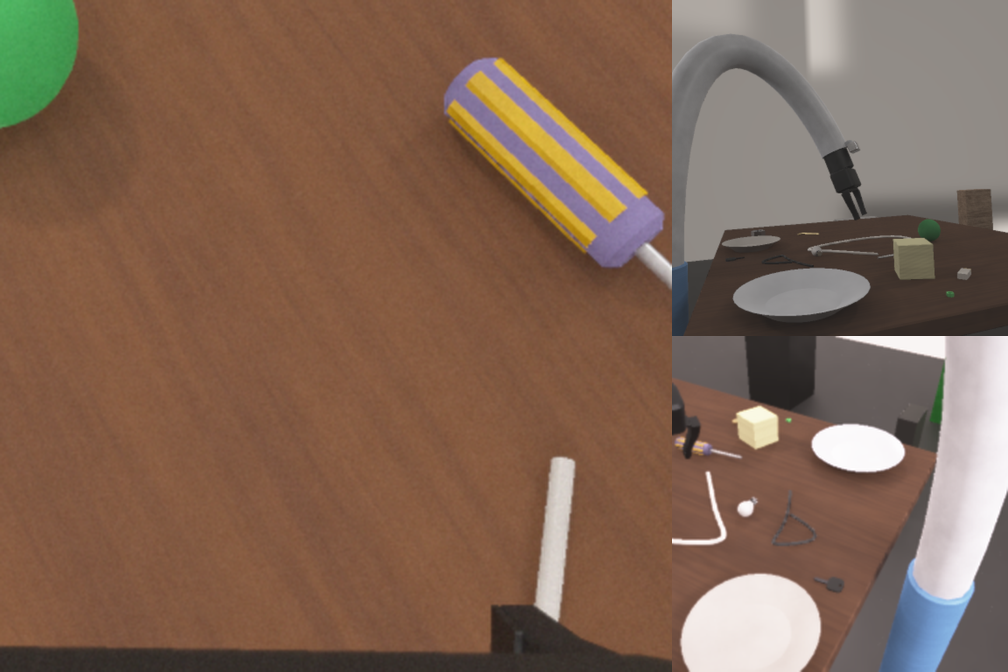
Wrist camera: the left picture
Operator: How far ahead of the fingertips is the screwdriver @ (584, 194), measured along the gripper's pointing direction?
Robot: Counting only the direction the gripper points, the screwdriver @ (584, 194) is ahead of the jaw tips by 3.8 inches.
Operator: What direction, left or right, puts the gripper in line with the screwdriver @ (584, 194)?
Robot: With the gripper as reference, the screwdriver @ (584, 194) sits to the right.
